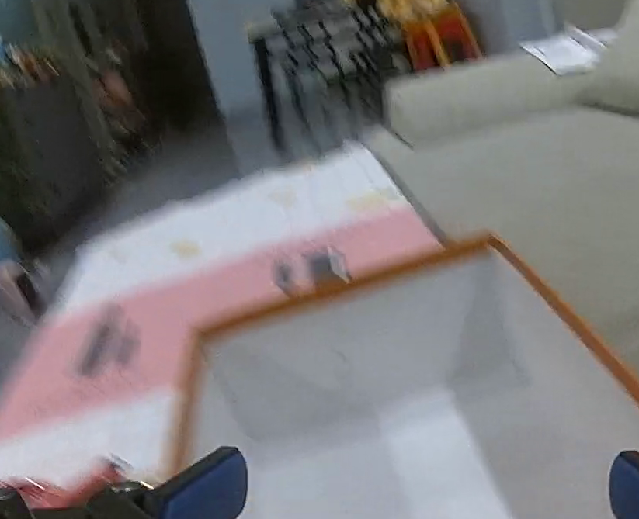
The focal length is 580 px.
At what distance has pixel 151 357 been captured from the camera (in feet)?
2.020

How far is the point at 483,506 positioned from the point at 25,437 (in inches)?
19.06

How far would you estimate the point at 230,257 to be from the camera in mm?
810

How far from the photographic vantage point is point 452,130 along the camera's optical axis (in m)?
1.094

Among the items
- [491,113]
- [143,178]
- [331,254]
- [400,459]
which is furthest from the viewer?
[143,178]

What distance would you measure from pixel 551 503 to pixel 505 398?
101 mm

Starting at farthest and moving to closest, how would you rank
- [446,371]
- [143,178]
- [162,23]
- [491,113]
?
[162,23]
[143,178]
[491,113]
[446,371]

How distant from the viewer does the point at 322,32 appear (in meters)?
3.603

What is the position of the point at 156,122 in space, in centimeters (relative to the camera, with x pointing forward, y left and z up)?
(546.4, 162.8, 134.6)

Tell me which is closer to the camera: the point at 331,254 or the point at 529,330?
the point at 529,330

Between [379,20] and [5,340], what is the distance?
255.7 centimetres

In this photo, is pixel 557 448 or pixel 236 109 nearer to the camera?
pixel 557 448

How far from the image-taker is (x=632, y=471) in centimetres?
9.8

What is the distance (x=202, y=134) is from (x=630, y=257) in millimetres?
4786

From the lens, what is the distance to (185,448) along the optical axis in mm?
278

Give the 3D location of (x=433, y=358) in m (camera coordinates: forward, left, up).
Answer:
(0.404, -0.080, -0.070)

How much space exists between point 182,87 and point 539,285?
5.524 m

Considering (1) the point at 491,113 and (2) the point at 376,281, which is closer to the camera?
(2) the point at 376,281

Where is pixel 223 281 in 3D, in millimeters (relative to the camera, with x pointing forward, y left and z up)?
(739, 123, -26)

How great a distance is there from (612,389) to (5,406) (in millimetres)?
675

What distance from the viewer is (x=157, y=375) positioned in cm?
57.5

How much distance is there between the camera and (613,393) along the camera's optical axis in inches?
9.14

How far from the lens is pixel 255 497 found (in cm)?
37.4
